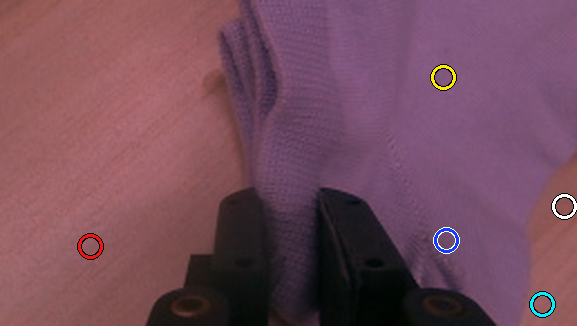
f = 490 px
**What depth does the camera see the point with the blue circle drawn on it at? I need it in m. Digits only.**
0.100

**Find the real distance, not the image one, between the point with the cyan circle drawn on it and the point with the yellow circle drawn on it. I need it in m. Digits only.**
0.067

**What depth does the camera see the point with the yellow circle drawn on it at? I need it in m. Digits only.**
0.112

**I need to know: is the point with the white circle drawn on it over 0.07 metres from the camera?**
Yep.

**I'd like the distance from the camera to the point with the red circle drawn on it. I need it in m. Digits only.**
0.103

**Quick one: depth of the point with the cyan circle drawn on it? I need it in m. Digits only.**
0.130

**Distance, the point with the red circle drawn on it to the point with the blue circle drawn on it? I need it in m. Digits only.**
0.075

